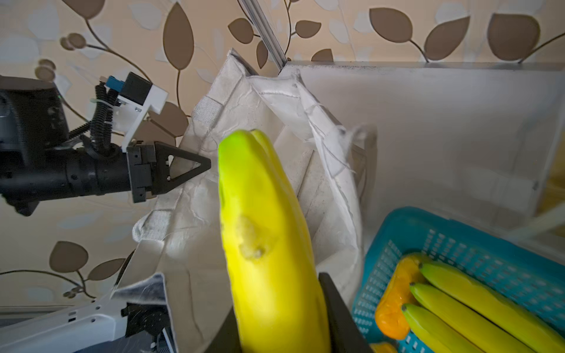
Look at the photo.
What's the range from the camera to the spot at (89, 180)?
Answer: Around 0.236 m.
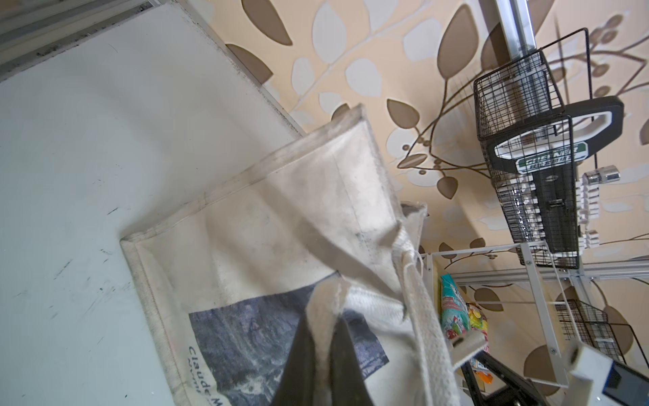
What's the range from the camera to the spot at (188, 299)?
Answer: Around 0.258 m.
